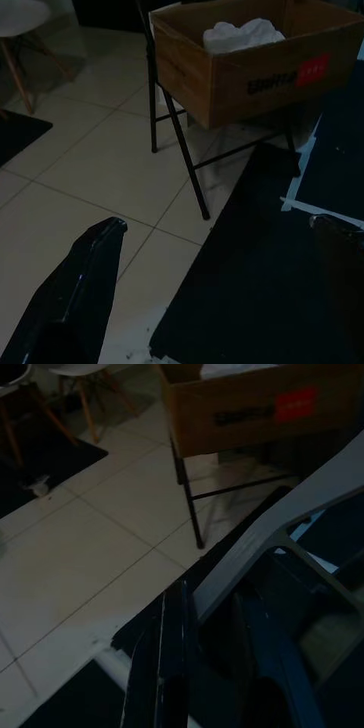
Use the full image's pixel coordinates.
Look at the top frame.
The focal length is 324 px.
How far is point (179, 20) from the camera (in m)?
0.86
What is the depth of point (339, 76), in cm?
84.8
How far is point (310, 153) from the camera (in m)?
1.27
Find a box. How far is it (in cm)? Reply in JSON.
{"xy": [256, 69], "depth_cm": 69.0}
